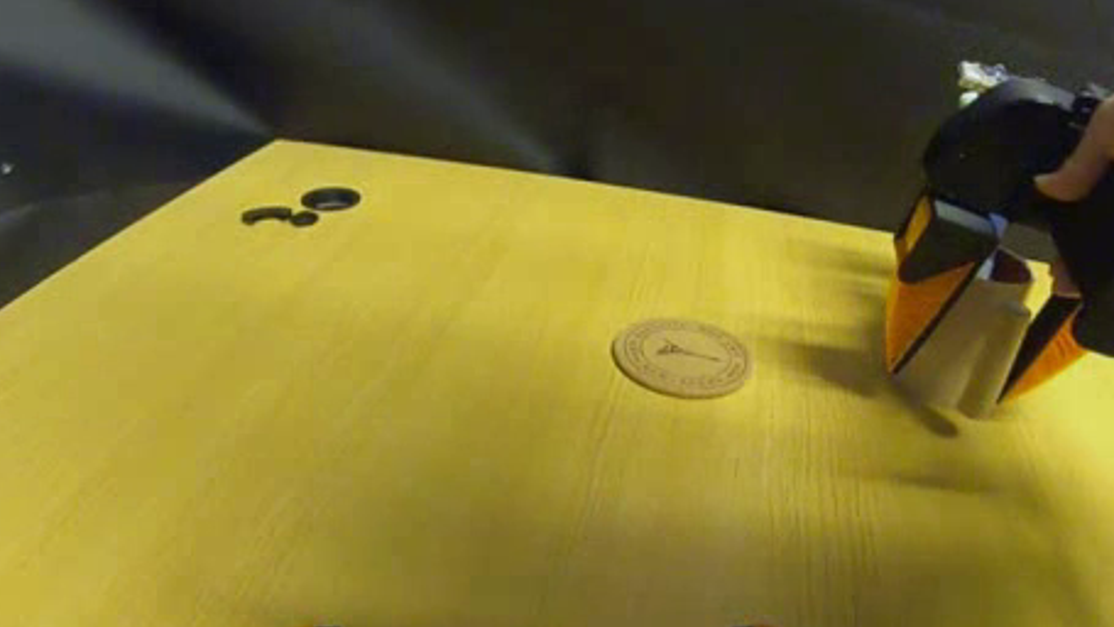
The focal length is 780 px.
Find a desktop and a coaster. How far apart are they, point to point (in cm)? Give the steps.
Desktop: pixel (353, 454), depth ≈ 38.1 cm
Coaster: pixel (681, 356), depth ≈ 48.9 cm
Offset in the image plane ≈ 19.0 cm
Depth offset = 48.9 − 38.1 = 10.8 cm
Straight-line distance = √(offset in the image plane² + depth offset²) = √(19.0² + 10.8²) = 21.9 cm
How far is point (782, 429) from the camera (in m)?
0.43
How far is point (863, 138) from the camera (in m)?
0.66
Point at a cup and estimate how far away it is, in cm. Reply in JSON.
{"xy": [965, 344], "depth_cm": 40.0}
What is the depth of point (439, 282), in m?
0.55
